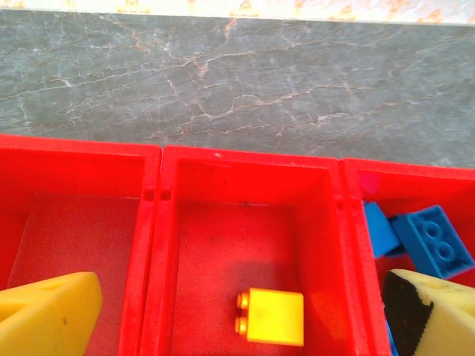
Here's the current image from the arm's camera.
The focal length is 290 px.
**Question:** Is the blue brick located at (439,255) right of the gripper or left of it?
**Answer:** Right, as far as I can tell.

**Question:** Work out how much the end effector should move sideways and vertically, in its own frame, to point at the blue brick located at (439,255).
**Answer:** Shift 144 mm right and 67 mm down.

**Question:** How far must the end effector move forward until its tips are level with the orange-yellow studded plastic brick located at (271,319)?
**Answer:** Still 66 mm.

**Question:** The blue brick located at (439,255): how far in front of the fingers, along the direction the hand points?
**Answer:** Around 95 mm forward.

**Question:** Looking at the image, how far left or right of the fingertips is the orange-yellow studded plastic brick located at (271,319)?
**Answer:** Just about 23 mm right.

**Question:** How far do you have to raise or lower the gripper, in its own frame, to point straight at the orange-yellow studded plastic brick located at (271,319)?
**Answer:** A correction of 99 mm down.

